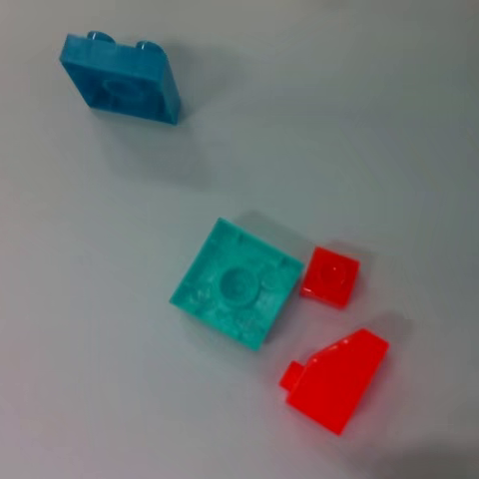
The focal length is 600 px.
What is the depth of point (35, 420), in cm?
19.2
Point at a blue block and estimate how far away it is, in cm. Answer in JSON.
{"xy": [121, 79], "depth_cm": 18.9}
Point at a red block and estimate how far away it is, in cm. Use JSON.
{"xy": [325, 388], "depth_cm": 18.5}
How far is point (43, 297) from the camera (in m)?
0.201
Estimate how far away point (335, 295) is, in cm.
19.5
